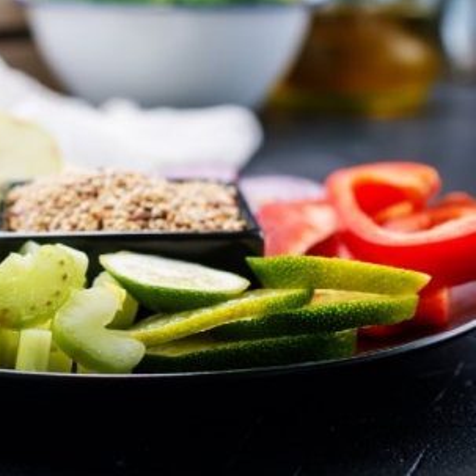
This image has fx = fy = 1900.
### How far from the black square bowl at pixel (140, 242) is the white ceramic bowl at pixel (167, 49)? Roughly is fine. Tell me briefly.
Approximately 0.37m.

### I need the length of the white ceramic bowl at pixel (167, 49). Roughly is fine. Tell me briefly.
0.14m.

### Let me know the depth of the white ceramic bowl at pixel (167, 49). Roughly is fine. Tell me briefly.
Roughly 0.98m from the viewpoint.

